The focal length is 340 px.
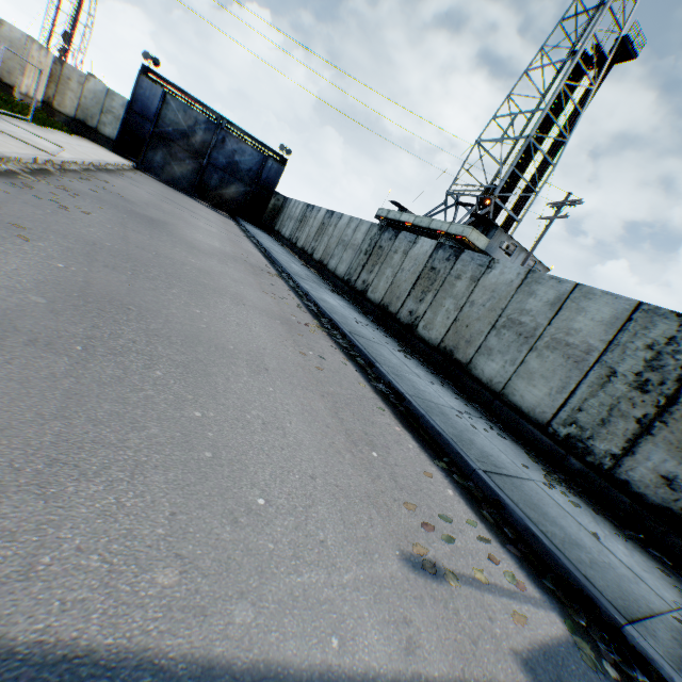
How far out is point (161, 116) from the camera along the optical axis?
960 inches

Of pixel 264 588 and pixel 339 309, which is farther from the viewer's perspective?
pixel 339 309

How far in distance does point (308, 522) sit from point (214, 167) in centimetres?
3020

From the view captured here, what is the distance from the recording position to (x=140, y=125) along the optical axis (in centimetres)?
2406

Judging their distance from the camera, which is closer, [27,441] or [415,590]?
[27,441]

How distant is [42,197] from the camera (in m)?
6.54

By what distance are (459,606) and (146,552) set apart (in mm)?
2214

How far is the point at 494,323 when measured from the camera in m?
8.54

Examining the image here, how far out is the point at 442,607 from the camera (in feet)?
8.00

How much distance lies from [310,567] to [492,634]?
4.79 feet

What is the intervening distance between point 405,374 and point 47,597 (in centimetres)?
661

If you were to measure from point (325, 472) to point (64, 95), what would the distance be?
31.1 m

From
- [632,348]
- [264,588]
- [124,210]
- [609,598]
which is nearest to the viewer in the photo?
[264,588]

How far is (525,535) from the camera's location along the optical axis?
3.85 meters

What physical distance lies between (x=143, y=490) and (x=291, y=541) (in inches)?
39.5

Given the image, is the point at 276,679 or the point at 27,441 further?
the point at 27,441

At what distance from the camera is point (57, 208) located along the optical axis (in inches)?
252

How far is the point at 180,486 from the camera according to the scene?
7.40ft

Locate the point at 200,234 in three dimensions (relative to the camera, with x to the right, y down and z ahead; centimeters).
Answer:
(-493, -373, 1199)

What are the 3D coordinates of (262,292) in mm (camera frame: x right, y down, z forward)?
(-1994, -1234, 8680)

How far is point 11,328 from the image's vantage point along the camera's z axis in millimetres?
2811

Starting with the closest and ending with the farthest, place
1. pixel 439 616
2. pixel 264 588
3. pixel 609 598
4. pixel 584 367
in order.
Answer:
pixel 264 588, pixel 439 616, pixel 609 598, pixel 584 367

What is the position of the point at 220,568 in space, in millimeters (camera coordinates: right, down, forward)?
(-675, 1270, 1903)
